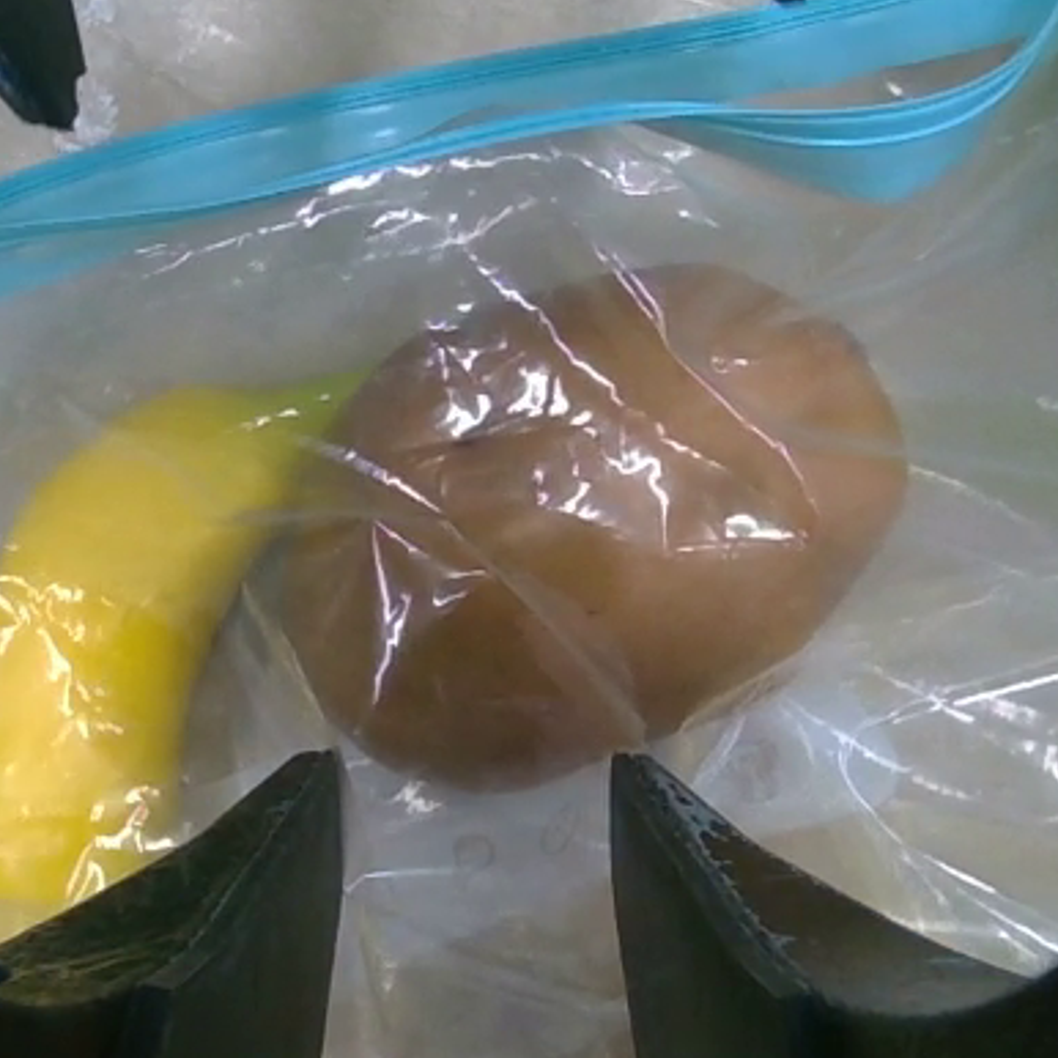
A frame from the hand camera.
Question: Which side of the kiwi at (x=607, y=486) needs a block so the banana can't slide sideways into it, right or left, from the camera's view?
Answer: Left

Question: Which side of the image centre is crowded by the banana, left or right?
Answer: Left

